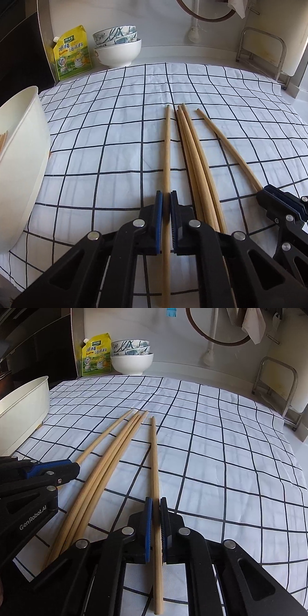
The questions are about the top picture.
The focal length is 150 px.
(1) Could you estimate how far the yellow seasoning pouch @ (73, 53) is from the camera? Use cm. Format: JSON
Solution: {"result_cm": 33.0}
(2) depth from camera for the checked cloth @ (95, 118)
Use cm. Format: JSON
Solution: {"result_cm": 20.4}
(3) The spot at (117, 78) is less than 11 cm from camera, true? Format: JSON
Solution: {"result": false}
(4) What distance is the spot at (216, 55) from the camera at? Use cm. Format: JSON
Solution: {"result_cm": 40.4}
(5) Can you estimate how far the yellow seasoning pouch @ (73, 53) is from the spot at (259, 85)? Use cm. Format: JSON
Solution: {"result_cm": 55.4}
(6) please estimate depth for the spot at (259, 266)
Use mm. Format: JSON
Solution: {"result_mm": 39}
